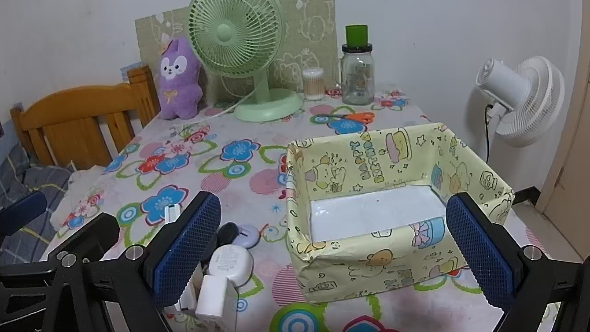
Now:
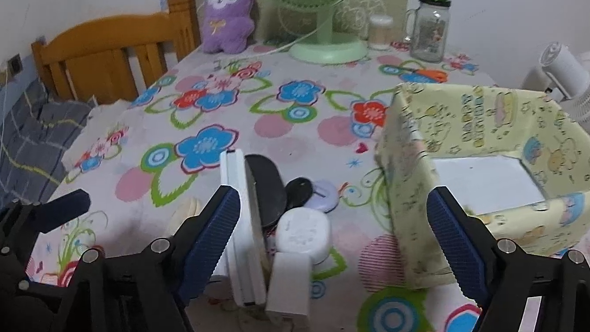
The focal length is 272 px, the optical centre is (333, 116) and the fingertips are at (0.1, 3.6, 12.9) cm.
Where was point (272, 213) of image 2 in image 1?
[207, 250]
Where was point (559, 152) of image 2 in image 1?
[456, 176]
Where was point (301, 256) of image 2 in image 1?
[221, 278]
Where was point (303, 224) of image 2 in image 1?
[228, 257]
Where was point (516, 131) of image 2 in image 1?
[417, 162]
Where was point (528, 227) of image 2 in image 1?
[368, 251]
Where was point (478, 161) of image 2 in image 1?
[385, 194]
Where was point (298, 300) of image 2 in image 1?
[216, 307]
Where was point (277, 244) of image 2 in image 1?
[210, 271]
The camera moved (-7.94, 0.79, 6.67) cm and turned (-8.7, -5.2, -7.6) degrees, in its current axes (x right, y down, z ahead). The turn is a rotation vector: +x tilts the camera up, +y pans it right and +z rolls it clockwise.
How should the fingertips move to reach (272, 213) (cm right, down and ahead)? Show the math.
In image 1: (207, 250)
Lens distortion: too large to triangulate
Depth: about 21.5 cm
Right of the camera: about -5.1 cm
Down from the camera: about 8.2 cm
Offset = (right, down, depth) - fingertips = (-5.1, 8.2, 21.5) - (0.1, 3.6, 12.9) = (-5.2, 4.6, 8.6) cm
Between the fingers? no
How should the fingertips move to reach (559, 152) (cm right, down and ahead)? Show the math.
In image 1: (456, 176)
Lens distortion: too large to triangulate
Depth: about 20.9 cm
Right of the camera: about 23.8 cm
Down from the camera: about 3.8 cm
Offset = (right, down, depth) - fingertips = (23.8, 3.8, 20.9) - (0.1, 3.6, 12.9) = (23.7, 0.2, 8.0) cm
Between the fingers? no
